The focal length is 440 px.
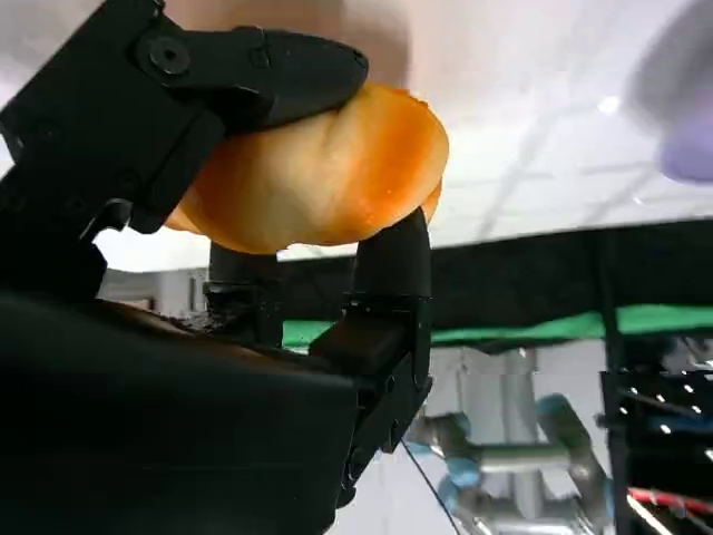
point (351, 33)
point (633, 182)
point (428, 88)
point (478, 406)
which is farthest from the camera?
point (478, 406)

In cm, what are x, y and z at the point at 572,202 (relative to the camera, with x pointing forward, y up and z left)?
(32.2, 5.2, -15.9)

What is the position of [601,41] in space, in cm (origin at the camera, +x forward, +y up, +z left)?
(14.4, 7.7, -8.1)

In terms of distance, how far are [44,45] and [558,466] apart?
135.0cm

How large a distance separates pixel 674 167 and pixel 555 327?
0.577 meters

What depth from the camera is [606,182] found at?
0.280 meters

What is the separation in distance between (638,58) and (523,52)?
43 millimetres

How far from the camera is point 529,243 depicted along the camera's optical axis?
0.721m

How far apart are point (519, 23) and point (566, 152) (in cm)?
11.7

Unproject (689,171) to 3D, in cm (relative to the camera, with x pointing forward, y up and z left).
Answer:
(18.6, 4.4, -14.3)

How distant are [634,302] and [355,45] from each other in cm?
66.6

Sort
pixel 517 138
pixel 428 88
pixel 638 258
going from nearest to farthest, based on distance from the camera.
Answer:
pixel 428 88
pixel 517 138
pixel 638 258

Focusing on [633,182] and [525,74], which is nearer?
[525,74]

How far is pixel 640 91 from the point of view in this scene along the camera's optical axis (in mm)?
175

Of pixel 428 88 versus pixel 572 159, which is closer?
pixel 428 88

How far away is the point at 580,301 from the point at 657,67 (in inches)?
23.39

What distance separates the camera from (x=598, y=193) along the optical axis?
303mm

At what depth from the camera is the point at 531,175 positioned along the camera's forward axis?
0.265m

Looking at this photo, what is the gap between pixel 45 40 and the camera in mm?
128

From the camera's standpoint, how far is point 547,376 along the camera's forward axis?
1.492 meters

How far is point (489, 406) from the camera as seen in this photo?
4.801 feet

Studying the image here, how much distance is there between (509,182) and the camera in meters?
0.275
